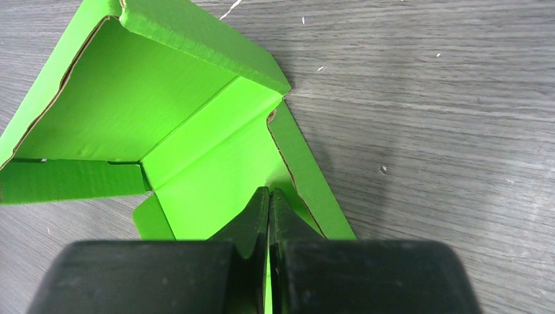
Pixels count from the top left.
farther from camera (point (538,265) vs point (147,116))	Point (147,116).
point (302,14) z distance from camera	12.5 centimetres.
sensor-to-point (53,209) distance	25.5 centimetres.
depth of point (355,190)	12.5 centimetres.
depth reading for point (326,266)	3.2 centimetres.
